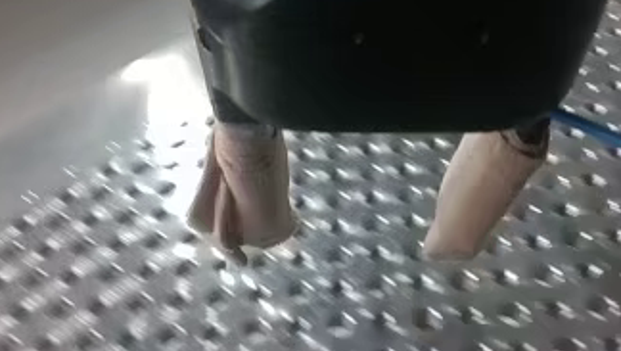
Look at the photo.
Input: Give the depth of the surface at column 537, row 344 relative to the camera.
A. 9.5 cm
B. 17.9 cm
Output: B
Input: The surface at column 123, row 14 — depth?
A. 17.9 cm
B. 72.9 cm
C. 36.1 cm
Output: C
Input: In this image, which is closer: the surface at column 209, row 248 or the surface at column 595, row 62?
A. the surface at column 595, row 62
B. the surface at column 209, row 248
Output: B
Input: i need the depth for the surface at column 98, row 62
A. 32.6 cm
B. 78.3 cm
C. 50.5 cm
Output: A
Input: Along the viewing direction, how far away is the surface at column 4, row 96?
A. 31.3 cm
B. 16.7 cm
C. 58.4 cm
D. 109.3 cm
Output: A
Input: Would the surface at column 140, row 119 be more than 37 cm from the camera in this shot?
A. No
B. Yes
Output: A
